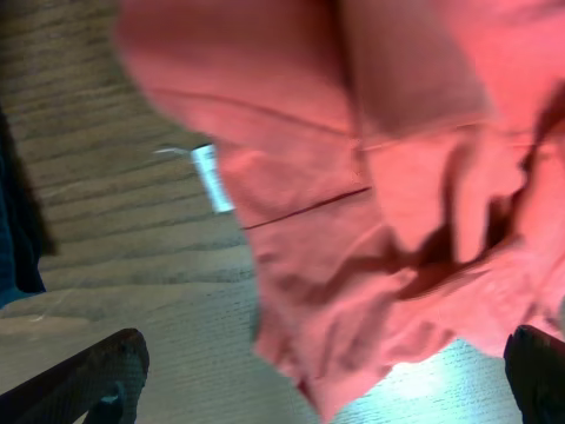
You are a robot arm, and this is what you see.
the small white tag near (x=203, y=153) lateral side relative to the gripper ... Left.
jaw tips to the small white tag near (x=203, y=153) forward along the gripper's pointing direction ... 10.1 cm.
